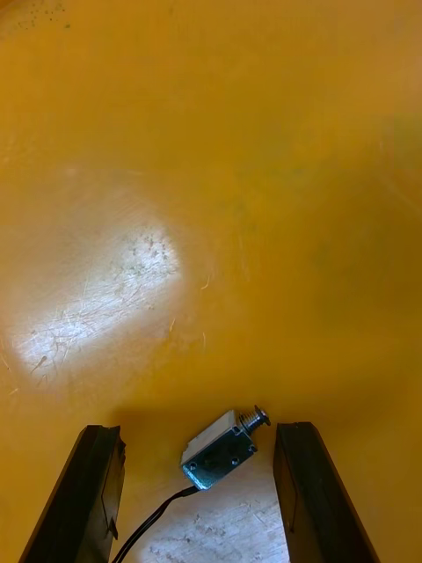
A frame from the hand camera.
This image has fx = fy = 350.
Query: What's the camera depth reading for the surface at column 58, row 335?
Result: 109 millimetres
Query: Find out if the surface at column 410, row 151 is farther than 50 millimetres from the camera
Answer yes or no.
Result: yes
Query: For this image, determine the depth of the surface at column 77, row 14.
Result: 103 millimetres
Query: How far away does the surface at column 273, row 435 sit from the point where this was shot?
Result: 104 millimetres
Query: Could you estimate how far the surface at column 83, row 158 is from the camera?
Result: 105 millimetres
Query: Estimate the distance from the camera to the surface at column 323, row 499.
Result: 73 millimetres
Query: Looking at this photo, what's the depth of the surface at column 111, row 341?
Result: 107 millimetres
